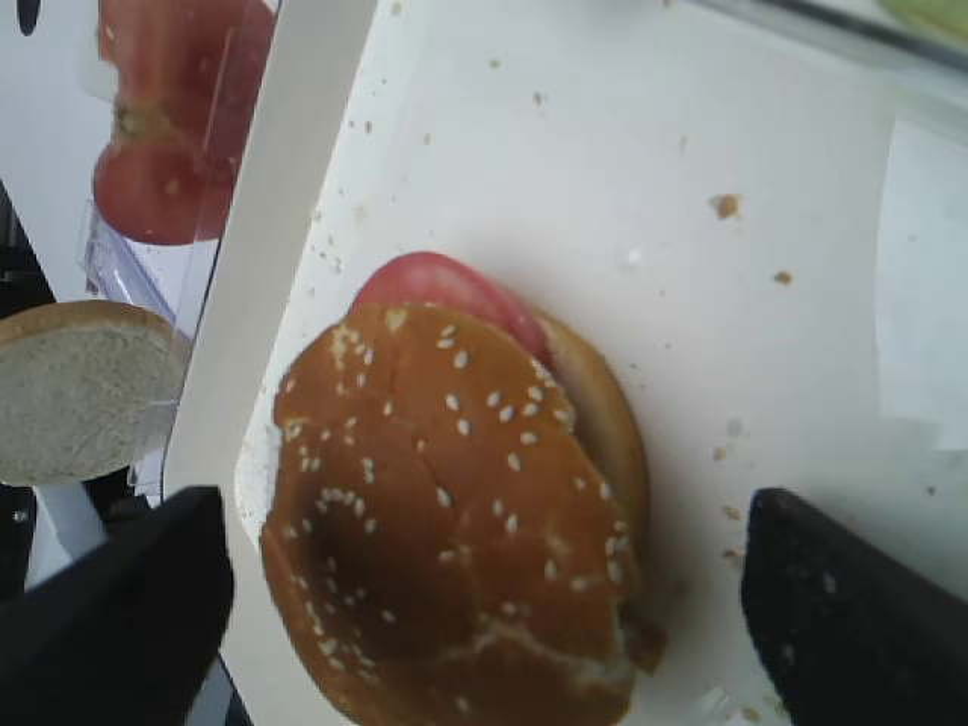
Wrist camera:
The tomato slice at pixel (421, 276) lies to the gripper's left.
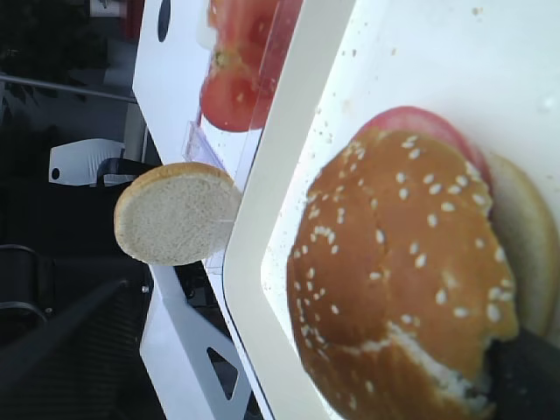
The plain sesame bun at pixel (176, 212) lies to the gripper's left.
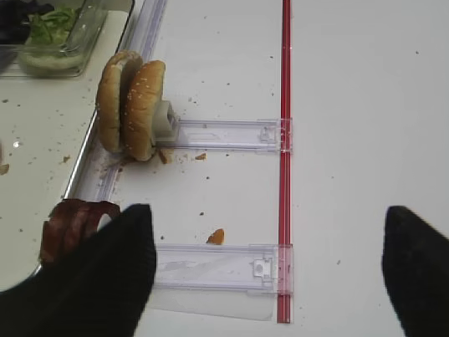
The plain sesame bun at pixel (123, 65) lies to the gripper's left.
